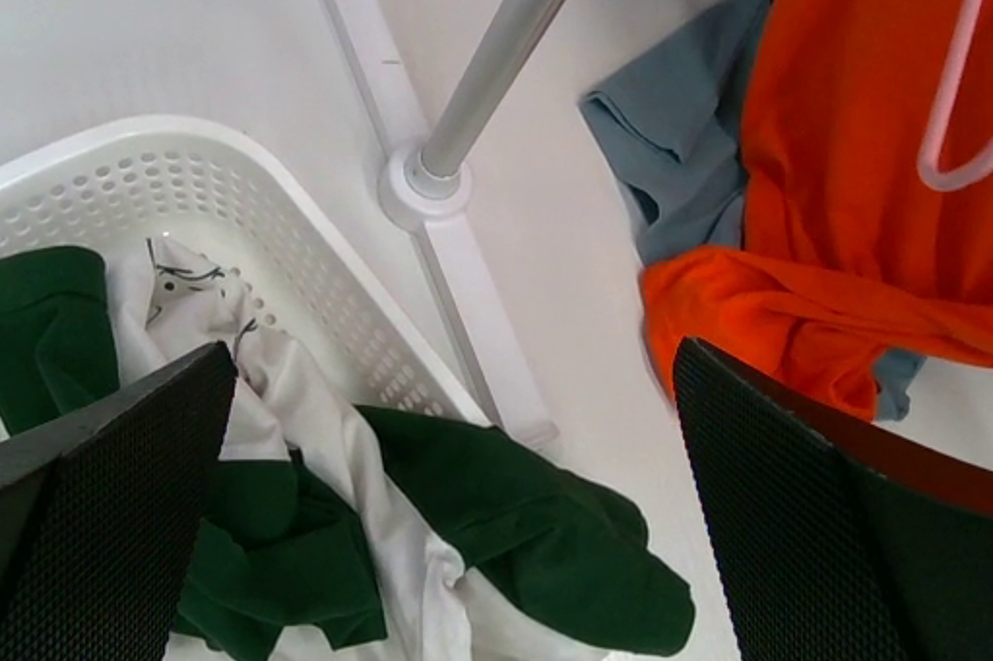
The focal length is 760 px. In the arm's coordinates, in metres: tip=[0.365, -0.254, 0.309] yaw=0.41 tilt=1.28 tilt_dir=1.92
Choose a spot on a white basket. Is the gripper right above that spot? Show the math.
White basket: pixel (187, 179)
Spot straight below the gripper: (351, 490)
Error right in the image ~ -0.097 m
Error up in the image ~ 0.162 m
Image right, in the arm's axes = (cos(yaw), sin(yaw)) = (cos(0.41), sin(0.41)) = (0.917, 0.399)
Image up, in the arm's axes = (-sin(yaw), cos(yaw)) = (-0.399, 0.917)
Move = error right * image right + error up * image up = -0.097 * (0.917, 0.399) + 0.162 * (-0.399, 0.917) = (-0.154, 0.110) m
Goal = tip + move = (0.365, -0.254) + (-0.154, 0.110) = (0.211, -0.144) m
Distance to move = sqrt((-0.154)**2 + 0.110**2) = 0.189 m
Lined up (within 0.02 m)? 0.189 >= 0.02, so no
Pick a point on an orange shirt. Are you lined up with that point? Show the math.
Orange shirt: pixel (864, 262)
Spot straight below the gripper: (351, 490)
Error right in the image ~ 0.325 m
Error up in the image ~ 0.150 m
Image right, in the arm's axes = (cos(yaw), sin(yaw)) = (cos(0.41), sin(0.41)) = (0.917, 0.399)
Image up, in the arm's axes = (-sin(yaw), cos(yaw)) = (-0.399, 0.917)
Move = error right * image right + error up * image up = 0.325 * (0.917, 0.399) + 0.150 * (-0.399, 0.917) = (0.238, 0.267) m
Goal = tip + move = (0.365, -0.254) + (0.238, 0.267) = (0.603, 0.013) m
Distance to move = sqrt(0.238**2 + 0.267**2) = 0.358 m
Lined up (within 0.02 m)? 0.358 >= 0.02, so no
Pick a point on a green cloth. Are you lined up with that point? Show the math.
Green cloth: pixel (557, 541)
Spot straight below the gripper: (351, 490)
Error right in the image ~ 0.085 m
Error up in the image ~ -0.025 m
Image right, in the arm's axes = (cos(yaw), sin(yaw)) = (cos(0.41), sin(0.41)) = (0.917, 0.399)
Image up, in the arm's axes = (-sin(yaw), cos(yaw)) = (-0.399, 0.917)
Move = error right * image right + error up * image up = 0.085 * (0.917, 0.399) + (-0.025) * (-0.399, 0.917) = (0.088, 0.011) m
Goal = tip + move = (0.365, -0.254) + (0.088, 0.011) = (0.453, -0.243) m
Distance to move = sqrt(0.088**2 + 0.011**2) = 0.089 m
Lined up (within 0.02 m)? 0.089 >= 0.02, so no
